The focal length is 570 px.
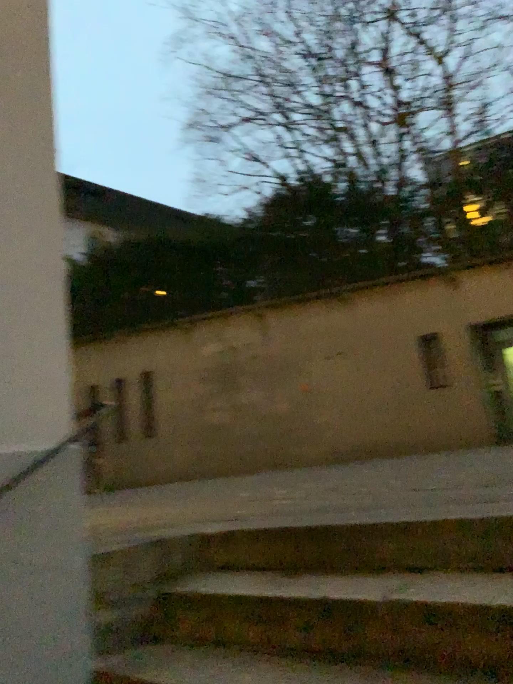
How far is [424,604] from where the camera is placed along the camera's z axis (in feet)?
5.05

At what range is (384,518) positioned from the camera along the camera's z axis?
1955 mm

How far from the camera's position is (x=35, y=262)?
200 centimetres

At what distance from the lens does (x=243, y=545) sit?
220 cm

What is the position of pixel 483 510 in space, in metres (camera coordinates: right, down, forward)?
(0.71, 0.55, 1.78)

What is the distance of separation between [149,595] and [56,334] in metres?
0.96

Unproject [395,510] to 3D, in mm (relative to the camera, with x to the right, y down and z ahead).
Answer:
(517, 648, 2107)

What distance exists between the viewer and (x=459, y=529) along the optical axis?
1.77 m

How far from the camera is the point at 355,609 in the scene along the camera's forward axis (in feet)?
5.55

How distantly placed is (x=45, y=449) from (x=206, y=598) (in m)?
0.79

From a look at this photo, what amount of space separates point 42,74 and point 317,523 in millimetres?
1976

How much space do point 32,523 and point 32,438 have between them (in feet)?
0.91

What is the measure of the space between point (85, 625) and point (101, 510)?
0.65 m

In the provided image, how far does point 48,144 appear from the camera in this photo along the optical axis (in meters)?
2.14

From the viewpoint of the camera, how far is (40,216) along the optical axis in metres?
2.06

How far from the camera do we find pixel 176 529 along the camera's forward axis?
2.32 meters

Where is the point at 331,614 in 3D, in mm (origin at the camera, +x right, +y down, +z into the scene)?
(230, 846, 1728)
